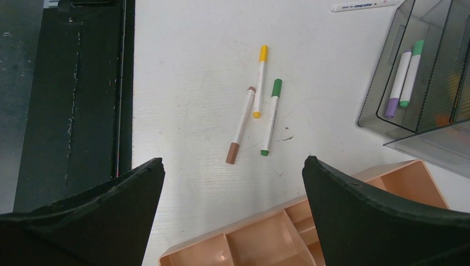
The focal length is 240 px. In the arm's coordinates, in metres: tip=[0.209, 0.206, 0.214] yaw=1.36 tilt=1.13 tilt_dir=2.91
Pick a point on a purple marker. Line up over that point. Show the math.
Purple marker: pixel (405, 58)
Spot straight below the gripper: (229, 181)
Gap right in the picture ≈ 0.281 m
Gap up in the picture ≈ 0.191 m
Picture right, in the arm's axes = (cos(yaw), sin(yaw)) = (cos(1.36), sin(1.36)) = (0.209, 0.978)
Picture up, in the arm's axes = (-sin(yaw), cos(yaw)) = (-0.978, 0.209)
Move = gap right × picture right + gap up × picture up = 0.281 × (0.209, 0.978) + 0.191 × (-0.978, 0.209) = (-0.128, 0.315) m
Goal = tip + move = (0.209, 0.206) + (-0.128, 0.315) = (0.081, 0.521) m
Length of the move = √((-0.128)² + 0.315²) = 0.340 m
Lined up before moving (within 0.02 m)? 0.340 ≥ 0.02, so no
